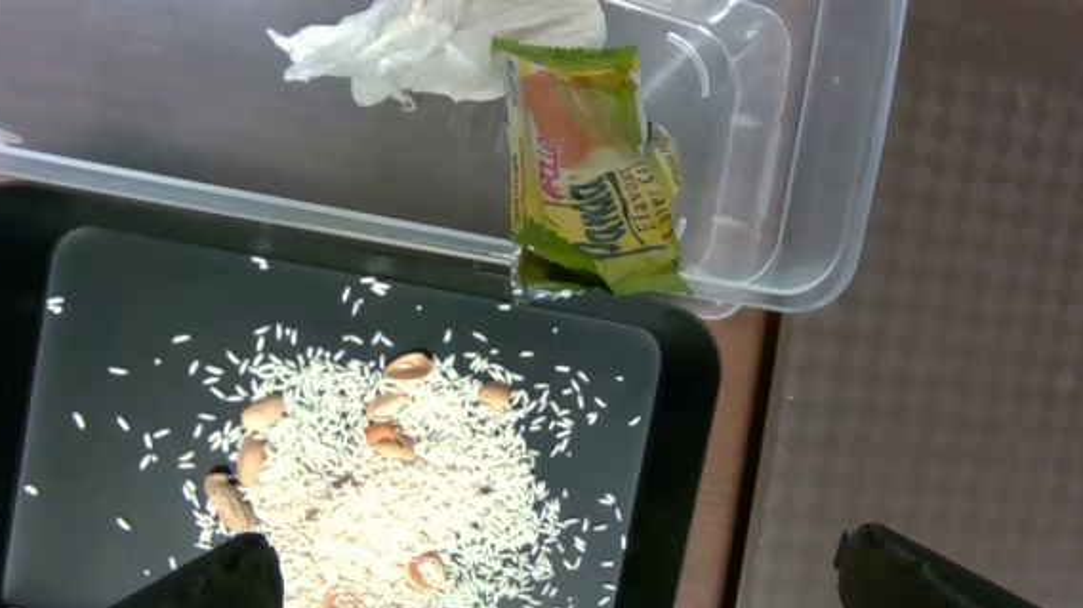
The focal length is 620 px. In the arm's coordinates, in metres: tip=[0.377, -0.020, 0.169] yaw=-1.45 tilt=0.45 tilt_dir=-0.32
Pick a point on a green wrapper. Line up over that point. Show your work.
Green wrapper: pixel (592, 174)
Where the gripper would land: (469, 403)
Gap right in the image ≈ 0.030 m
Gap up in the image ≈ 0.080 m
Image right, in the arm's axes = (cos(yaw), sin(yaw)) = (cos(-1.45), sin(-1.45)) = (0.121, -0.993)
Image up, in the arm's axes = (-sin(yaw), cos(yaw)) = (0.993, 0.121)
Move = gap right × image right + gap up × image up = 0.030 × (0.121, -0.993) + 0.080 × (0.993, 0.121) = (0.083, -0.020) m
Target = tip + move = (0.377, -0.020) + (0.083, -0.020) = (0.460, -0.040) m
Length of the move = √(0.083² + (-0.020)²) = 0.085 m
Lined up to begin with (within 0.02 m)? 0.085 ≥ 0.02, so no
